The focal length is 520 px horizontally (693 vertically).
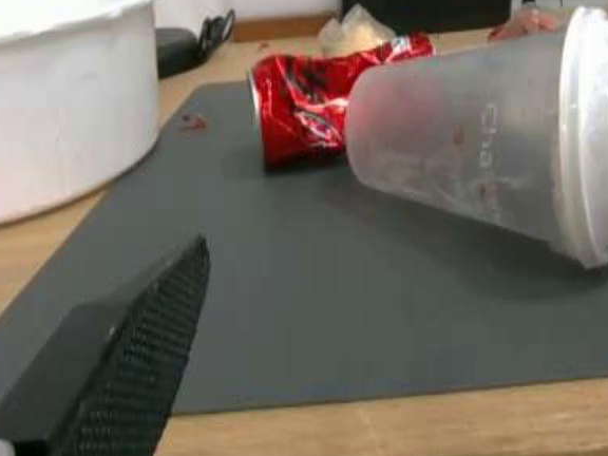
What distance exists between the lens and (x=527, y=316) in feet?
0.645

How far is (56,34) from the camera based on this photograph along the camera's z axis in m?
0.309

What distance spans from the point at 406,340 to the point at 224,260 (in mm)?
108

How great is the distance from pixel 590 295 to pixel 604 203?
0.113ft

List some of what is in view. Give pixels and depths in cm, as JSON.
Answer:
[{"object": "crushed red can", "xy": [307, 99], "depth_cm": 33.0}]

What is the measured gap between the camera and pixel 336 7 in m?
0.700

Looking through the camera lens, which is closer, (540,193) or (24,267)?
(540,193)

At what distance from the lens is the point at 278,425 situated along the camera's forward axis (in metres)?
0.176

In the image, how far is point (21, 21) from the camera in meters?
0.466

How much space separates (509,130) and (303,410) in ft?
0.372

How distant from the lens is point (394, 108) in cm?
25.6

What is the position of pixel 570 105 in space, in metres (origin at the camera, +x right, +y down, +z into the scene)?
(0.098, -0.034, 0.175)

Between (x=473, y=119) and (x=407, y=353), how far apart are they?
80 millimetres

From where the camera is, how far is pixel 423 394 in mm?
176

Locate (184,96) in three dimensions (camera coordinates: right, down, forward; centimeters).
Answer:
(-11.8, -10.0, 52.9)

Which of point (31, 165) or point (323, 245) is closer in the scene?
point (323, 245)

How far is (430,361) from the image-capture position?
0.187m

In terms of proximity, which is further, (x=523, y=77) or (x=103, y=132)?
(x=103, y=132)
